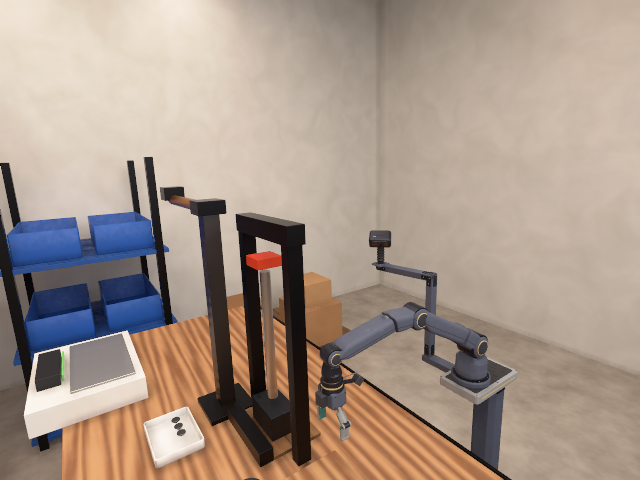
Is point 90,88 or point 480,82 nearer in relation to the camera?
point 90,88

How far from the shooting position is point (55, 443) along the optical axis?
241.9cm

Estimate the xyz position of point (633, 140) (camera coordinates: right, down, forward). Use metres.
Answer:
(2.395, -0.760, 2.774)

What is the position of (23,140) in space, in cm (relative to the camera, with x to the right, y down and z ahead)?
(-234.8, -78.8, 287.6)

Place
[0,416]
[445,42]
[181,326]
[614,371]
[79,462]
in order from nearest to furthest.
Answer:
[79,462] → [181,326] → [0,416] → [614,371] → [445,42]

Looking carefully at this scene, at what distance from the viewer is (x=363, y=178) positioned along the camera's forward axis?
4.920 meters

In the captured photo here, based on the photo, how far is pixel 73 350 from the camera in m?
1.735

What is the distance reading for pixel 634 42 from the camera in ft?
8.830

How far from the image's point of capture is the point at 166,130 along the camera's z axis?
11.323 ft

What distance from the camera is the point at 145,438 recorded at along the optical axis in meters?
1.303

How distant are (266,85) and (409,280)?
9.858 feet

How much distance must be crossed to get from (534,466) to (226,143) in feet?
11.916

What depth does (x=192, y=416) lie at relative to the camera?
135.8 centimetres

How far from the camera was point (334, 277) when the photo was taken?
16.048 feet

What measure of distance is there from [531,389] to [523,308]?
3.424ft

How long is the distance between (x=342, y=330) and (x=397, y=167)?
229.4cm

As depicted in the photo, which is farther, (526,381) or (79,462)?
(526,381)

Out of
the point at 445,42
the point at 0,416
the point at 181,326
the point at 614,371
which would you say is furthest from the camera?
the point at 445,42

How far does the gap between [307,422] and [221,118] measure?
330.2 cm

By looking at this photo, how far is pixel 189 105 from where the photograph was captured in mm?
3534

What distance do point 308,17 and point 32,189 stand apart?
3.261 metres

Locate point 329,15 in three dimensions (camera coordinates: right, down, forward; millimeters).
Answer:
(111, -2630, 4255)
